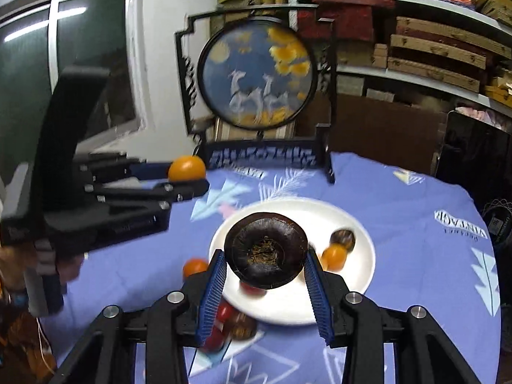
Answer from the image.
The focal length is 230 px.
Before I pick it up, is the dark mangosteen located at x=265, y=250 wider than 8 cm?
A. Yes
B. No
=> B. No
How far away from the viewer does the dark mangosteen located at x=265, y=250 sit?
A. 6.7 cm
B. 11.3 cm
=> B. 11.3 cm
